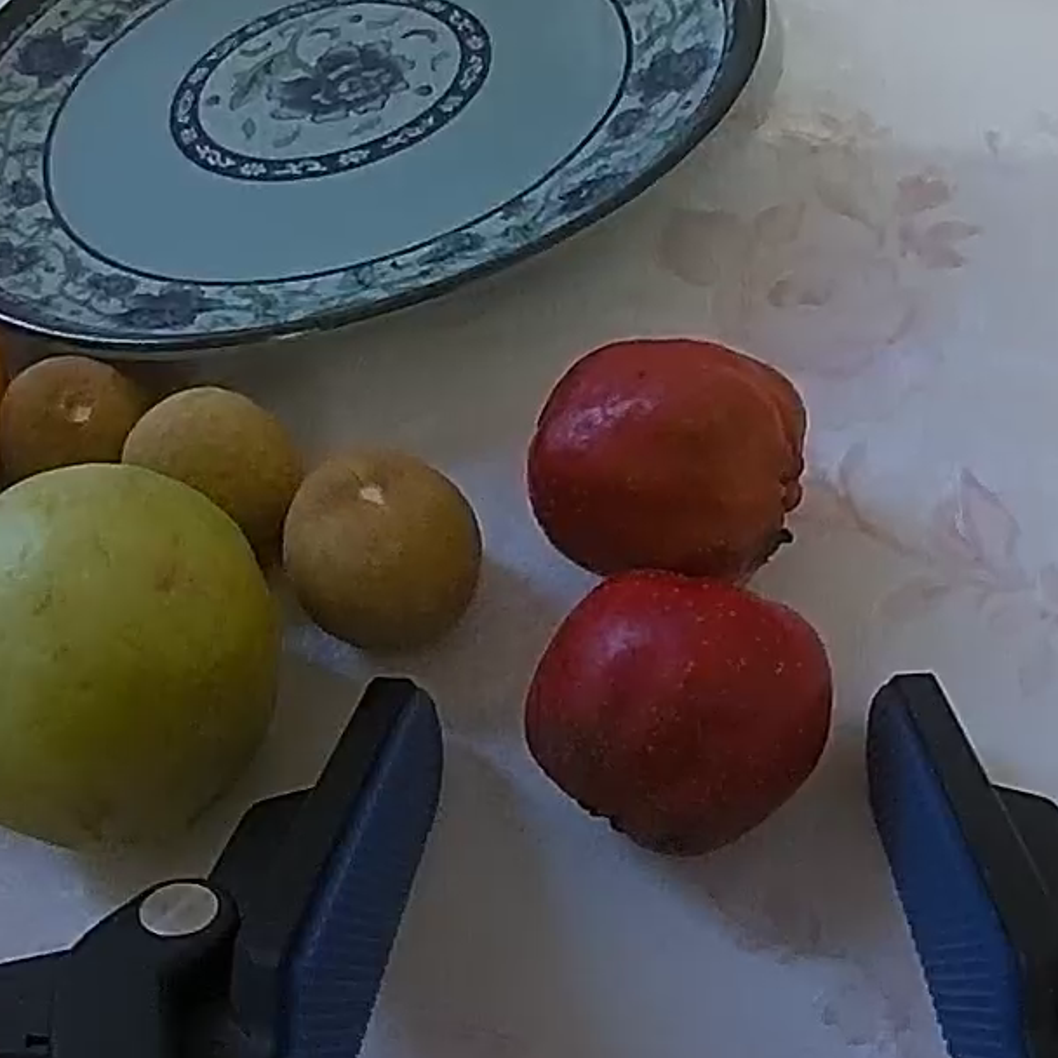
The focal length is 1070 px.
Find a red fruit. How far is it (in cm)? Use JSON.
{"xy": [679, 700], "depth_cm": 10.1}
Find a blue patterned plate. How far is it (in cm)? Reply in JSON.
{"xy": [331, 87], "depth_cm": 20.0}
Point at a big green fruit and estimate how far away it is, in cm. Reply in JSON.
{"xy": [100, 622], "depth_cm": 9.2}
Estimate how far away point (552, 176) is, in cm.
17.9
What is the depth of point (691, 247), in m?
0.177
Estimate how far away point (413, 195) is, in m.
0.179
